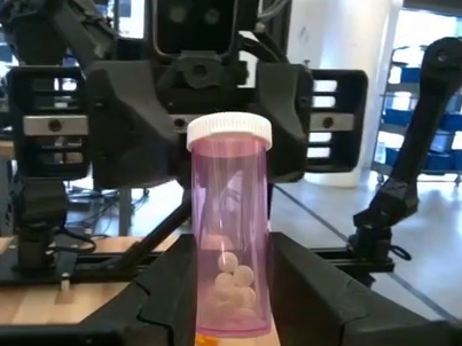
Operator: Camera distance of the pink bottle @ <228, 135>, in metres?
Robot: Roughly 0.108 m from the viewpoint.
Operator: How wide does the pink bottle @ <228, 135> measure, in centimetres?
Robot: Looks like 2.2 cm.
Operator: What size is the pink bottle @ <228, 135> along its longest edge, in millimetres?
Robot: I'd put the pink bottle @ <228, 135> at 63 mm.
